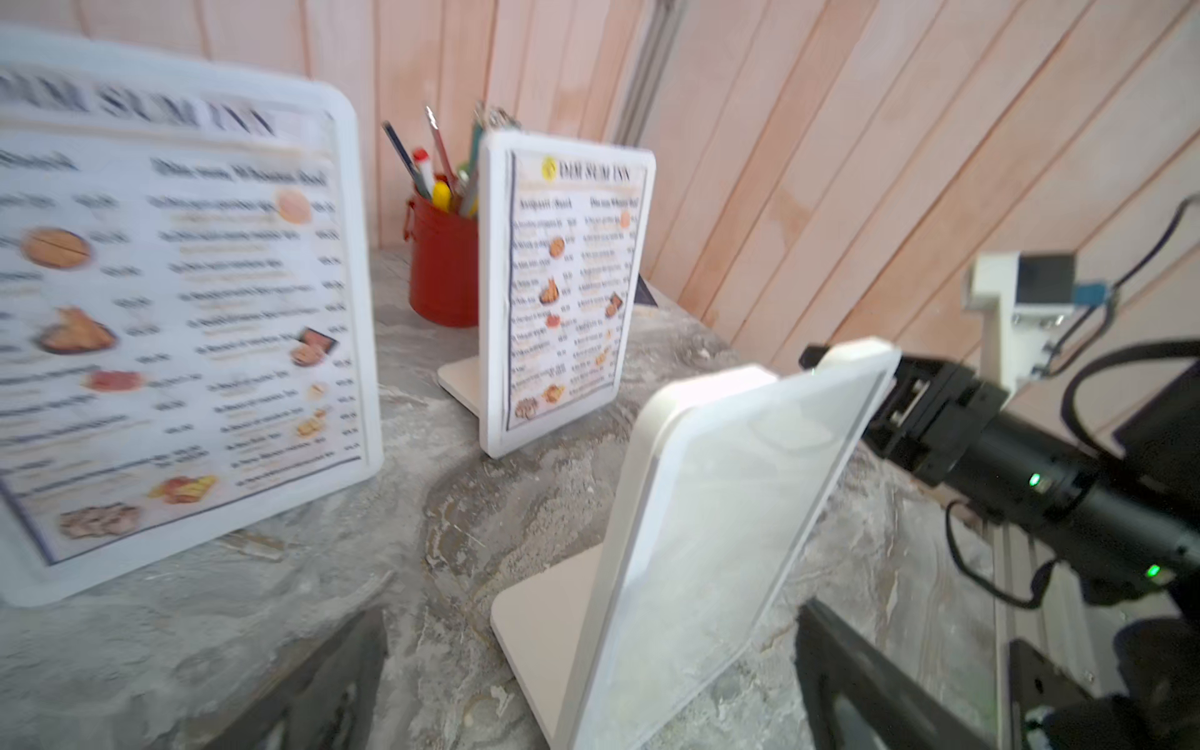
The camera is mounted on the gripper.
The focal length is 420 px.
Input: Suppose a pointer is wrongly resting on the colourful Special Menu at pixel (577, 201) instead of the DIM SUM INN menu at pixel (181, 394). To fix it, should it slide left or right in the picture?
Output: Left.
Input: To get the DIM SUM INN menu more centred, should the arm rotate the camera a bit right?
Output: No.
